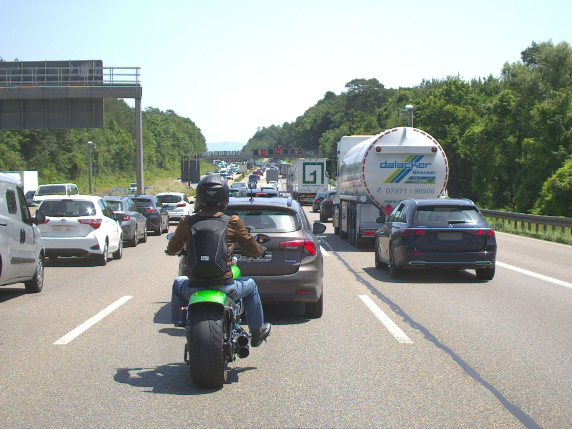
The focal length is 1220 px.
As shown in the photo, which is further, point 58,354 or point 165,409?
point 58,354

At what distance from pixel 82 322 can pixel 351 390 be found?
19.2 ft

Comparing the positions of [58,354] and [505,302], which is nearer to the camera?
[58,354]

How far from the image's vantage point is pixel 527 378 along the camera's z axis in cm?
1035

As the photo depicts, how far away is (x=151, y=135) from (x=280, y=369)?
203ft

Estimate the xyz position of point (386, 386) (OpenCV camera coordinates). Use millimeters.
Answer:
(810, 1378, 9877)

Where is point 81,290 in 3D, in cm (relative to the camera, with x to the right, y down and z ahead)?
(-323, 120, 1935)

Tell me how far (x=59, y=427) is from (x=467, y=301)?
1048 centimetres

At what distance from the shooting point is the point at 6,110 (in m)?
72.9

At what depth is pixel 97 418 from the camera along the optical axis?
8.23 m

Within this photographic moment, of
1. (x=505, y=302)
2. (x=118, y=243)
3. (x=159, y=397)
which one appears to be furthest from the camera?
(x=118, y=243)

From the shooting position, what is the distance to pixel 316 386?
978 centimetres

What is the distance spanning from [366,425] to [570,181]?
225 feet

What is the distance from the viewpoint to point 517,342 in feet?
42.1

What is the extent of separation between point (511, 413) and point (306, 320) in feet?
21.1

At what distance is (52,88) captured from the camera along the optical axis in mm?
71489

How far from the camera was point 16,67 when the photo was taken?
72239 mm

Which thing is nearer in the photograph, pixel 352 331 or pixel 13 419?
pixel 13 419

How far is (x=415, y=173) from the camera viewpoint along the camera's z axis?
108 feet

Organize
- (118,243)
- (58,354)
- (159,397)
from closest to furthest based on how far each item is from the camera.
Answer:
(159,397)
(58,354)
(118,243)

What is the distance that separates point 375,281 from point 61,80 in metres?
53.1

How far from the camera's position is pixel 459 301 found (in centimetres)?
1768

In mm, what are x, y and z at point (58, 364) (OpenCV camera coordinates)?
(-2020, 1325, 10889)
